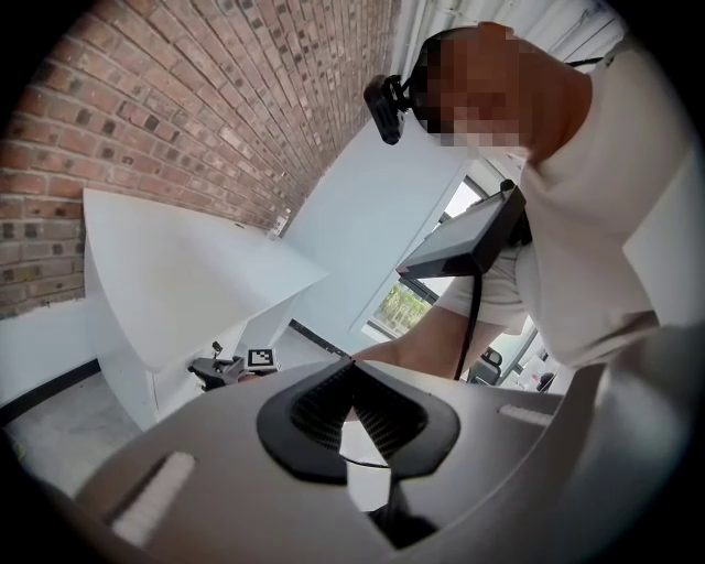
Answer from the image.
- the point at (361, 141)/the point at (445, 215) farther from lens: The point at (445, 215).
- the point at (451, 175)/the point at (279, 162) farther from lens: The point at (451, 175).
- the point at (317, 190)/the point at (446, 210) farther from lens: The point at (446, 210).
- the point at (396, 279) z-depth: 5.3 feet.
- the point at (317, 190) / the point at (446, 210) distance: 5.1 feet.
